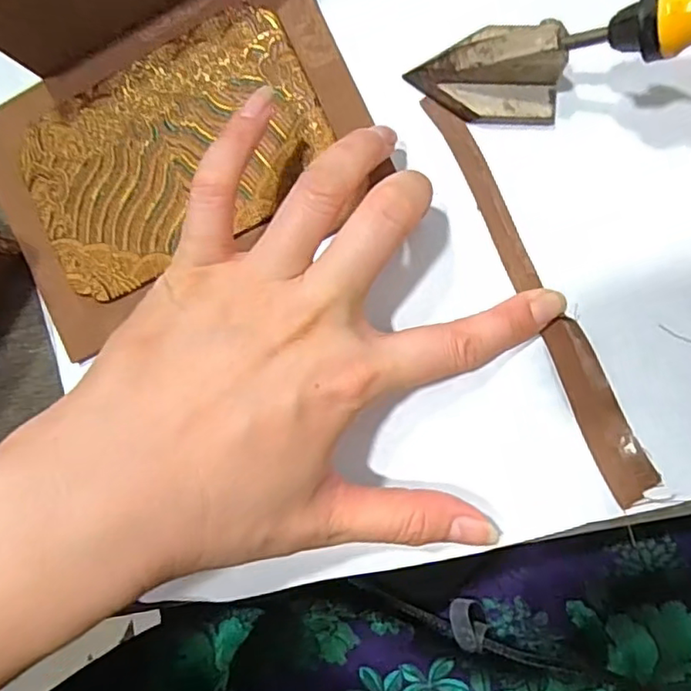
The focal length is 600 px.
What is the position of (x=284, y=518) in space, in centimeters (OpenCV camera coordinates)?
(-1.9, 5.4, 18.7)

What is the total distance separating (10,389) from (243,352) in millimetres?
143

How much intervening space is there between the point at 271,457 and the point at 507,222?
0.129 m

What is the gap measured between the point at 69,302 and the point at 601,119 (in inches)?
8.87

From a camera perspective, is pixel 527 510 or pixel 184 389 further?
pixel 527 510

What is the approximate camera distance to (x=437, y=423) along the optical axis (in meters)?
0.238

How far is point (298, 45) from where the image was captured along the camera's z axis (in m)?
0.238

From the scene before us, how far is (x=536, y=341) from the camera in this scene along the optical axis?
0.232 metres

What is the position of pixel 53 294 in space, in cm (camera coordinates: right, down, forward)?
(-12.4, -2.1, 25.5)

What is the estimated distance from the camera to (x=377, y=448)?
0.788ft

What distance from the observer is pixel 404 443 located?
239 mm

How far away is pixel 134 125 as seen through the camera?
248 millimetres

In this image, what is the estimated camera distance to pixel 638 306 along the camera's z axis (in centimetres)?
22.4

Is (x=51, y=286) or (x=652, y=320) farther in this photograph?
(x=51, y=286)

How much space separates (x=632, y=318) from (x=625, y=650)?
14.4 cm

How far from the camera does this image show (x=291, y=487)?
18.5 cm

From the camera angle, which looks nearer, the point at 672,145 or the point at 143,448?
the point at 143,448

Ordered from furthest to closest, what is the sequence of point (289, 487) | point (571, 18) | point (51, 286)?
point (51, 286) > point (571, 18) > point (289, 487)

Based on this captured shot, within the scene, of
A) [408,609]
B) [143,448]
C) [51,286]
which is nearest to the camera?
[143,448]

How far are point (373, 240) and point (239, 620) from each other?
0.969ft

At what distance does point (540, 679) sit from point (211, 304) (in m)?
0.226

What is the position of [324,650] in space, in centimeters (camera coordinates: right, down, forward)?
(-1.1, 15.9, 31.6)

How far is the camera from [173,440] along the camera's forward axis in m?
0.167
